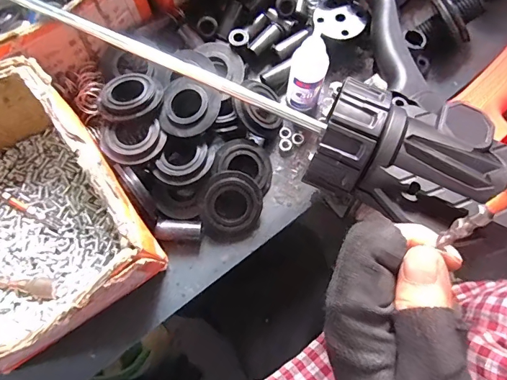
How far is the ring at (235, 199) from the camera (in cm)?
28.8
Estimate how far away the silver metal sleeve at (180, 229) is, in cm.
29.1
